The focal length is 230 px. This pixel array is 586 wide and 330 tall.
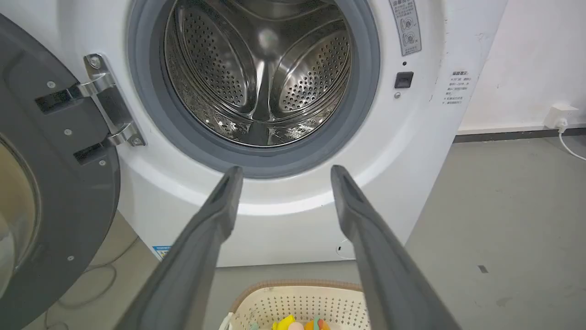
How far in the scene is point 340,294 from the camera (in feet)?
1.374

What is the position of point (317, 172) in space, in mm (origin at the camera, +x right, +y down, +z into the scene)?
(49, 23, 414)

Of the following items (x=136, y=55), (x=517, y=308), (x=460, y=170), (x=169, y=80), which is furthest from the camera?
(x=460, y=170)

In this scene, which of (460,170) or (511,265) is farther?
(460,170)

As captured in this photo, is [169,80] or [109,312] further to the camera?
[109,312]

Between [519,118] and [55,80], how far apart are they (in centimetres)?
142.8

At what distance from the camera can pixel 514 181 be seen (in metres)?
0.783

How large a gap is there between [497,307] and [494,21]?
608 mm

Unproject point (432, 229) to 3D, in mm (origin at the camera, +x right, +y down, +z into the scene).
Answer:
(428, 211, 664)

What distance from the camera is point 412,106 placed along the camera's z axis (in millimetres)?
333

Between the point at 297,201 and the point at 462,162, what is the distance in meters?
0.812

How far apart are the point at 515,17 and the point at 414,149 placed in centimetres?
78.7

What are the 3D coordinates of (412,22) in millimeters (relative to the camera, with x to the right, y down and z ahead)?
(149, -169, 267)

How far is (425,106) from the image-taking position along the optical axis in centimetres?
32.0

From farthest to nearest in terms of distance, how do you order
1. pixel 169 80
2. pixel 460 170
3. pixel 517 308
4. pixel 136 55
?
pixel 460 170 > pixel 517 308 > pixel 169 80 > pixel 136 55

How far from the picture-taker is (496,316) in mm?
470

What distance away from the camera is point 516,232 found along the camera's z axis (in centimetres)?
63.0

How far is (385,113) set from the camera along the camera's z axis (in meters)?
0.343

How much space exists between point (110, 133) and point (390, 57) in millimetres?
409

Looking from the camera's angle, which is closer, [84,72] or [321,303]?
[84,72]

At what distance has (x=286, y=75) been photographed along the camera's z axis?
68.5 cm

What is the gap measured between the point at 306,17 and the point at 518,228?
87.1 centimetres

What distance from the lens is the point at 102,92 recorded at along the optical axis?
30.2 centimetres
